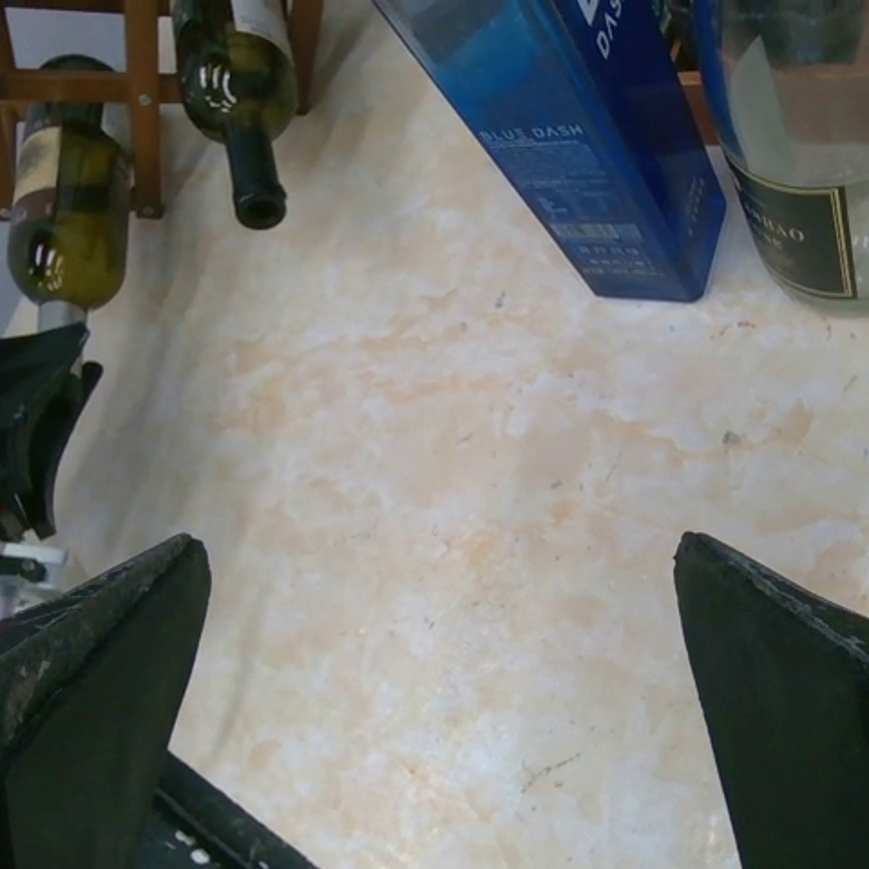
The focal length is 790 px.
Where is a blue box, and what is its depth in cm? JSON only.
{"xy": [554, 76], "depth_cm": 25.2}
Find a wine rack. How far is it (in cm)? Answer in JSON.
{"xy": [0, 89], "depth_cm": 52.4}
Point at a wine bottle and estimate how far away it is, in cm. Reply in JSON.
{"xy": [69, 216], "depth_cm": 52.1}
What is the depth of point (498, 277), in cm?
44.9
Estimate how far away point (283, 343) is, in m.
0.521
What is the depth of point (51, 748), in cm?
8.9
